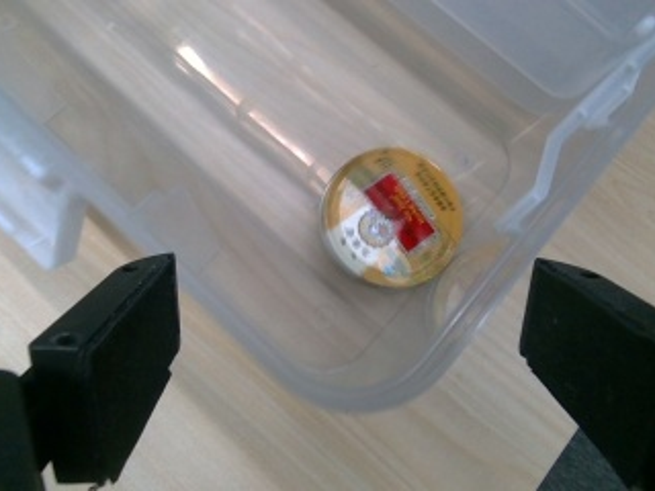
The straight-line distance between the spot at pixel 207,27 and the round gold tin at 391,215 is 16.3 cm.
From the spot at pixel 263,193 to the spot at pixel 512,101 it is 16.0 cm.
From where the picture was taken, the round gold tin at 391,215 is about 21.4 cm away.
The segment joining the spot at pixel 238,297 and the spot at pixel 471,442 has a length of 13.8 cm.
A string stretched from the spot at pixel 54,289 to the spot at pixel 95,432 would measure 18.8 cm.
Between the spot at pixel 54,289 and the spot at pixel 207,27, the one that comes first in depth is the spot at pixel 54,289.
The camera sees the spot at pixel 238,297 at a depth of 22.9 cm.
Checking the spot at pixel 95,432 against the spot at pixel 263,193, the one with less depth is the spot at pixel 95,432.
